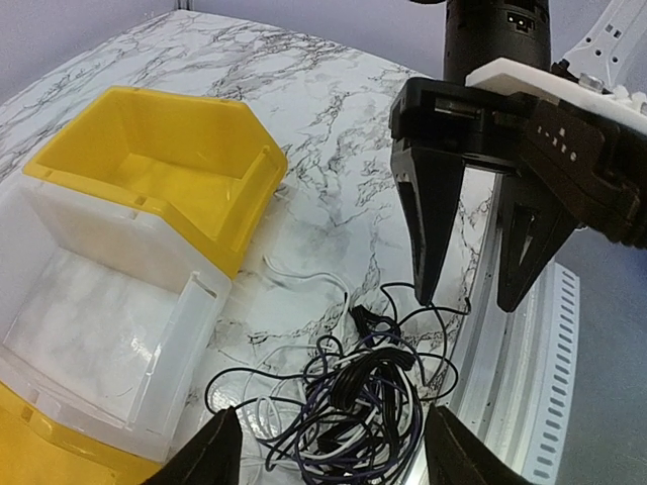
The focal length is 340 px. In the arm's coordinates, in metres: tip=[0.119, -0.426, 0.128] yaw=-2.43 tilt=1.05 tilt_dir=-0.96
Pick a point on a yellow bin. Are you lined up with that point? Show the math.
Yellow bin: at (192, 161)
Going straight down, the gripper lands at: (306, 441)
Error right in the picture ≈ -0.111 m
Error up in the picture ≈ 0.224 m
Picture right, in the arm's axes = (cos(yaw), sin(yaw)) = (cos(-2.43), sin(-2.43)) = (-0.757, -0.653)
Picture up, in the arm's axes = (-sin(yaw), cos(yaw)) = (0.653, -0.757)
Move = error right × picture right + error up × picture up = -0.111 × (-0.757, -0.653) + 0.224 × (0.653, -0.757) = (0.230, -0.097) m
Goal = tip + move = (0.119, -0.426) + (0.230, -0.097) = (0.349, -0.523) m
Distance to move = √(0.230² + (-0.097)²) = 0.250 m
Lined up (within 0.02 m)? 0.250 ≥ 0.02, so no
